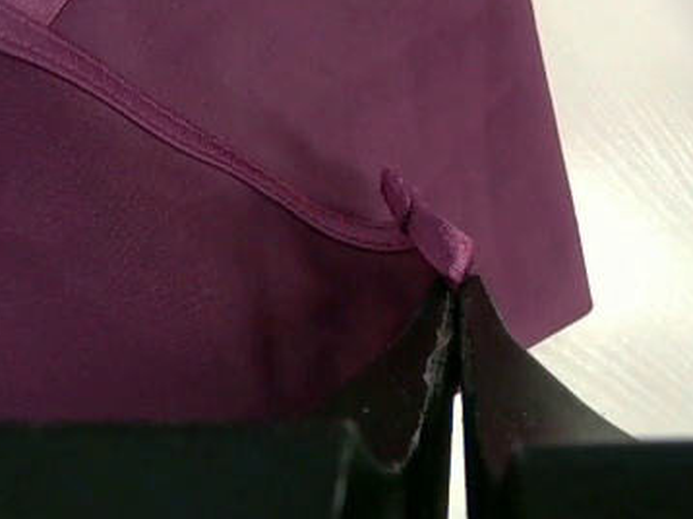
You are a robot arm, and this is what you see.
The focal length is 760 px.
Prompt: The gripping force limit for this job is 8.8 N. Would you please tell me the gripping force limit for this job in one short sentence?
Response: The gripping force limit is 8.8 N.

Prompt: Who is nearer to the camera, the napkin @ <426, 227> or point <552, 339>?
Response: the napkin @ <426, 227>

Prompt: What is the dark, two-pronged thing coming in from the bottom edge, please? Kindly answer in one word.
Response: Gripper

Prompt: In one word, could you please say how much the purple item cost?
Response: Unknown

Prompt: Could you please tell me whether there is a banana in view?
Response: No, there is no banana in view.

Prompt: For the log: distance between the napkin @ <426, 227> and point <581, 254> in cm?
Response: approximately 8.5 cm

